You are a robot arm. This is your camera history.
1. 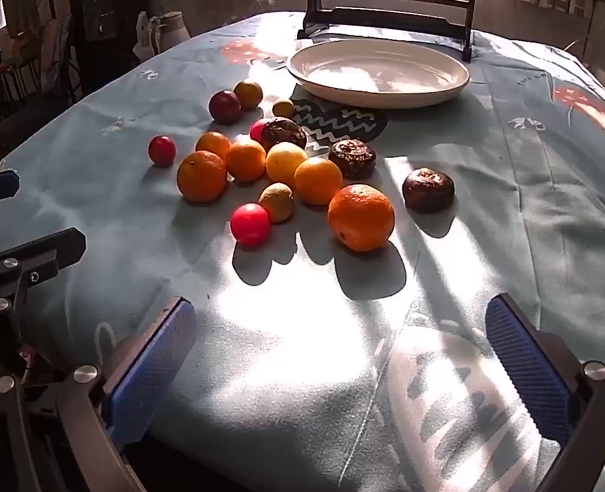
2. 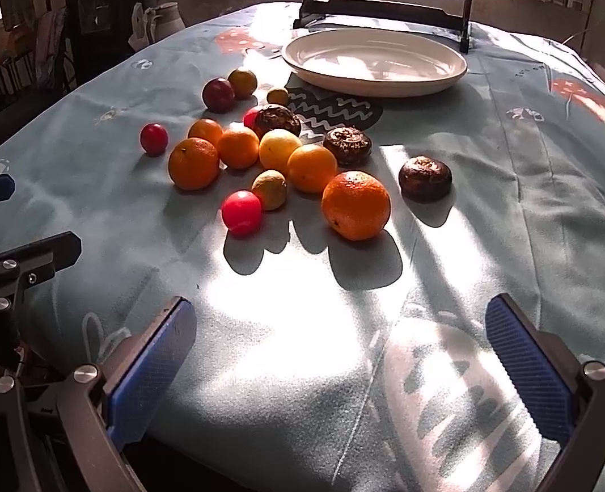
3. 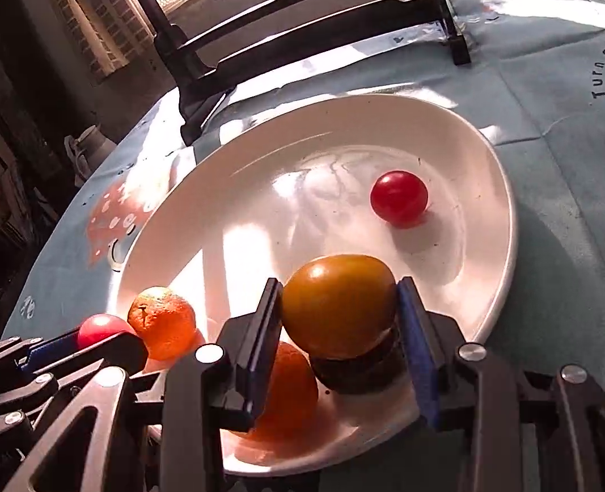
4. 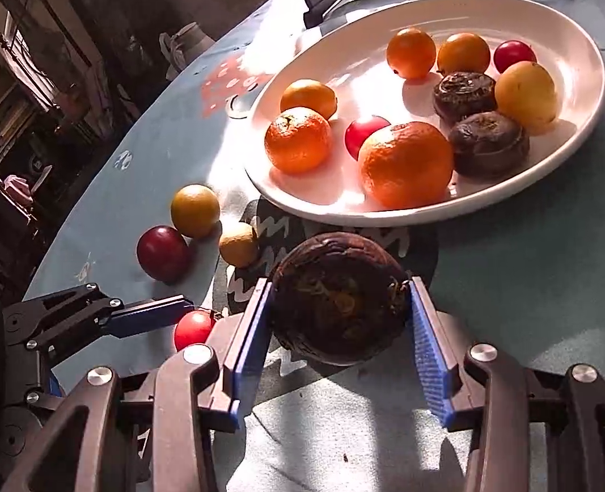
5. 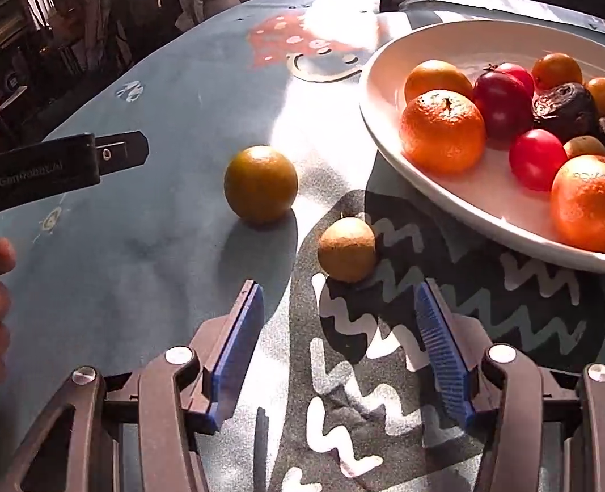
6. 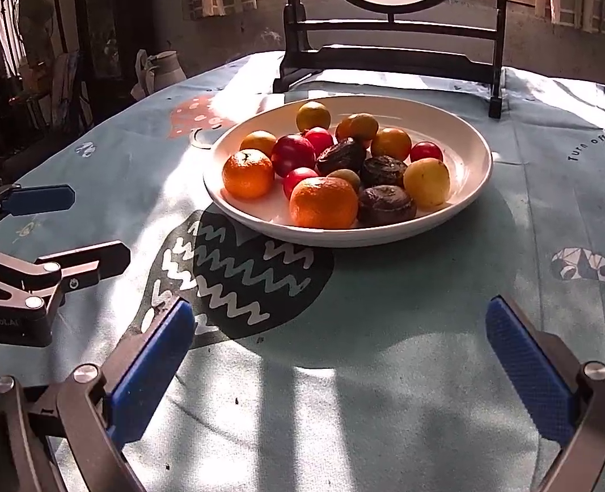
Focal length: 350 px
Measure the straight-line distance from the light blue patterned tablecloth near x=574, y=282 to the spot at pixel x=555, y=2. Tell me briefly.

Best guess: 82.7 centimeters.

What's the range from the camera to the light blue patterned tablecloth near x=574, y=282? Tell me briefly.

Roughly 17.3 centimeters from the viewpoint.

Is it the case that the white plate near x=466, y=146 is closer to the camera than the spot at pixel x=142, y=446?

no

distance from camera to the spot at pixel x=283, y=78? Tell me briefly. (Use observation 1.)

47.8 centimeters or so.

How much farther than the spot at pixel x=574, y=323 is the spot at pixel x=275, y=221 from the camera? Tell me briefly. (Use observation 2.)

Something like 8.9 centimeters.

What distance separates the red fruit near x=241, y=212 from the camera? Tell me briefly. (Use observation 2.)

About 23.4 centimeters from the camera.

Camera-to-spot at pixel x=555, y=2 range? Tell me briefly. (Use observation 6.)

Estimated at 52.1 centimeters.

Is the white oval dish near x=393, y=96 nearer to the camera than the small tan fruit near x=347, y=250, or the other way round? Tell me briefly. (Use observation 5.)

The small tan fruit.

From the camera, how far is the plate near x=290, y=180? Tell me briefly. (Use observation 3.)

It's about 25.8 centimeters away.

